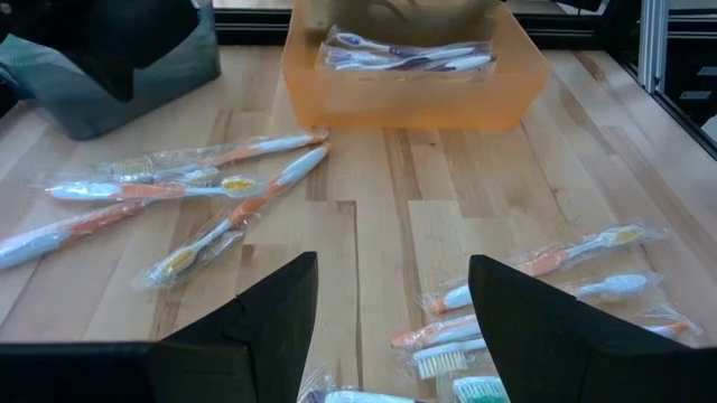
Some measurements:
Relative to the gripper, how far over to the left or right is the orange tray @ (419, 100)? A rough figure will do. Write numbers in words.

Right forty-five millimetres.

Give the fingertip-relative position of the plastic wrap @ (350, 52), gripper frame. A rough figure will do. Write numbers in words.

Left twenty-five millimetres, up seventy-nine millimetres and forward three hundred fifty-two millimetres.

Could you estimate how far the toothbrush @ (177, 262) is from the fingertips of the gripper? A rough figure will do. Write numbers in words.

One hundred ninety-seven millimetres.

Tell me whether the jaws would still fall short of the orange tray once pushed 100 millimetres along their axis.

Yes.

